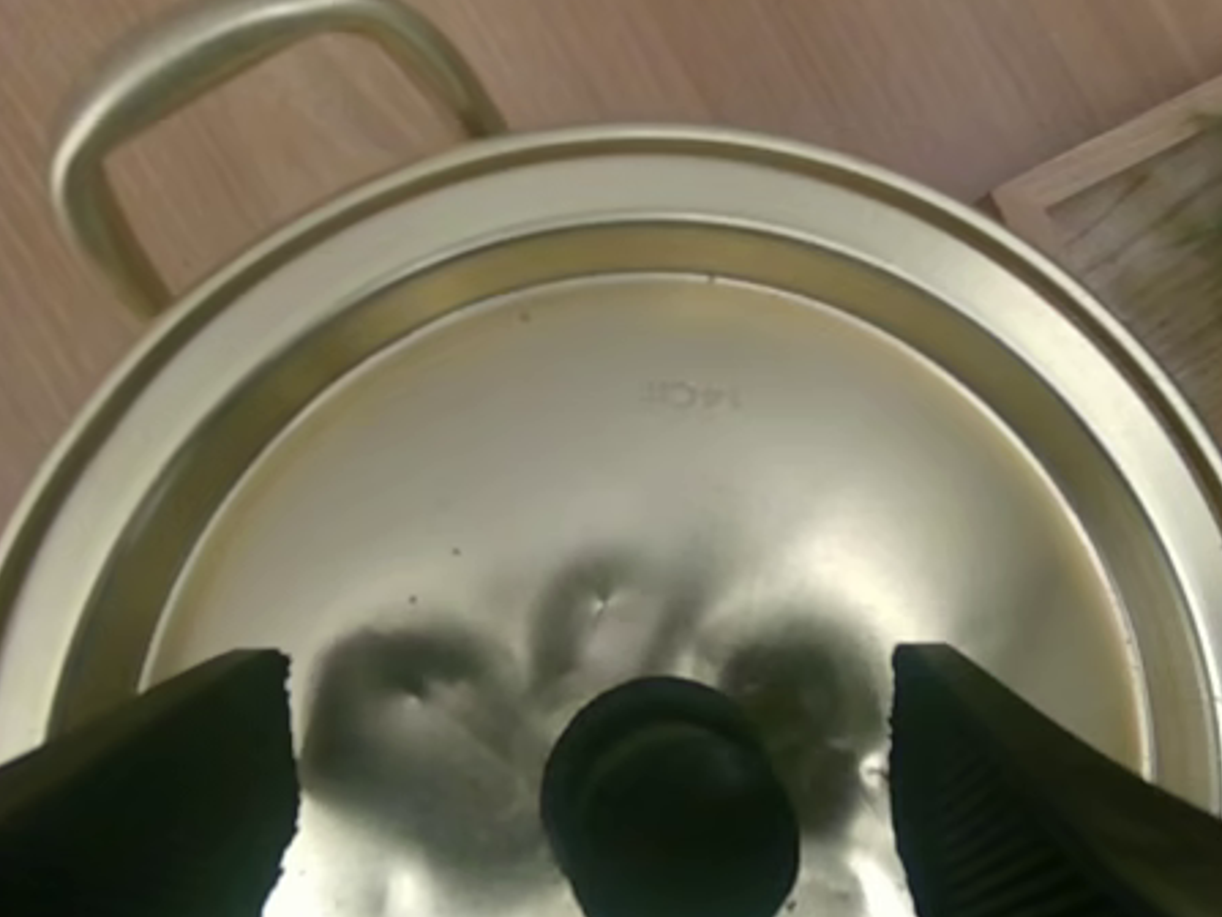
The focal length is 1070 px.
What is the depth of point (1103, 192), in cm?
22.3
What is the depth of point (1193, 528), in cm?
14.4
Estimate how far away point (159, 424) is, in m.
0.13
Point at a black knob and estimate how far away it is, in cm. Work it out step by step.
Position in the image: (672, 820)
Opposite edges: (563, 875), (773, 770)
Span in the image = sqrt((773 - 563)^2 + (875 - 770)^2) = 235 px
Actual span: about 2.4 cm
Distance = focal length * actual span / span in the image = 1070 * 2.4 / 235 = 10.9 cm
